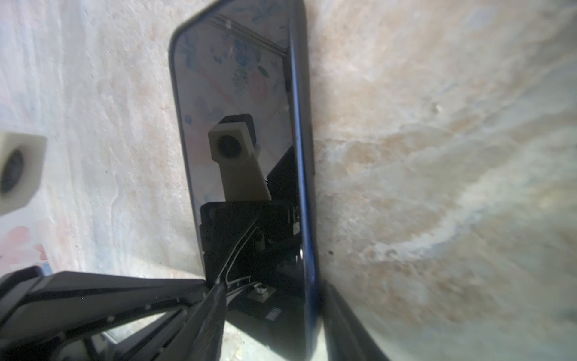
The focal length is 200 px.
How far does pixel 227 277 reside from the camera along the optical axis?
0.374 feet

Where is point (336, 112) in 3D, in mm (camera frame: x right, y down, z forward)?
(24, -24, 77)

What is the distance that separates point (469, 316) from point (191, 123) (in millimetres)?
144

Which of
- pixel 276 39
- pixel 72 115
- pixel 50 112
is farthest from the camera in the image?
pixel 50 112

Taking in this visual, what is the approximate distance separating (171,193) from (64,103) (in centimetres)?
17.4

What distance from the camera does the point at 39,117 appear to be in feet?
0.834

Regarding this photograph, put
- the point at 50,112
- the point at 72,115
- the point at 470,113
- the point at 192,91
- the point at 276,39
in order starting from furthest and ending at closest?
the point at 50,112, the point at 72,115, the point at 192,91, the point at 276,39, the point at 470,113

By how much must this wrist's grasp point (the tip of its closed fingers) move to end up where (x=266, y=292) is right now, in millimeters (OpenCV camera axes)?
(-3, 4, 11)

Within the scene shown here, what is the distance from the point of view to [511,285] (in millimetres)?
63

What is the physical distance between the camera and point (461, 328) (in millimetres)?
72

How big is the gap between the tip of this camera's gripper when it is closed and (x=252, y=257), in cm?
2.0

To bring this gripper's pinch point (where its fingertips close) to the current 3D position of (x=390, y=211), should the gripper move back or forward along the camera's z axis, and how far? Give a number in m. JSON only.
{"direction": "back", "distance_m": 0.019}

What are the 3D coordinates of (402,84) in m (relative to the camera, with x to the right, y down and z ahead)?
(0.042, -0.029, 0.065)

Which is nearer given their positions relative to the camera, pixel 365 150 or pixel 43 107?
pixel 365 150

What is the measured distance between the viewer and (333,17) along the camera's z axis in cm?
7.1

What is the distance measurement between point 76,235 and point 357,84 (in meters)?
0.387

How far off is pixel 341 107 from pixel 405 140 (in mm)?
24

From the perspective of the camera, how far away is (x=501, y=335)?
0.218 ft

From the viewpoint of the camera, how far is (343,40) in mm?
71

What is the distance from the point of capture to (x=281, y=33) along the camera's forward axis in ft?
0.265

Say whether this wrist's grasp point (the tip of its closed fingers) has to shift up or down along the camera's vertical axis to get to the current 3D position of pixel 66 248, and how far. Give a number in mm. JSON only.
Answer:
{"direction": "down", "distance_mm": 51}

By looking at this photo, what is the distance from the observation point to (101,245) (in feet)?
0.785

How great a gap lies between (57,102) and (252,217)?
266mm

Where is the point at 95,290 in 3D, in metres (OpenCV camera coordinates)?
(-0.089, 0.051, 0.101)

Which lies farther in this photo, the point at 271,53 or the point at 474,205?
the point at 271,53

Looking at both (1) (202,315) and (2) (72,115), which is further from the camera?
(2) (72,115)

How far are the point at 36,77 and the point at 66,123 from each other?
0.247ft
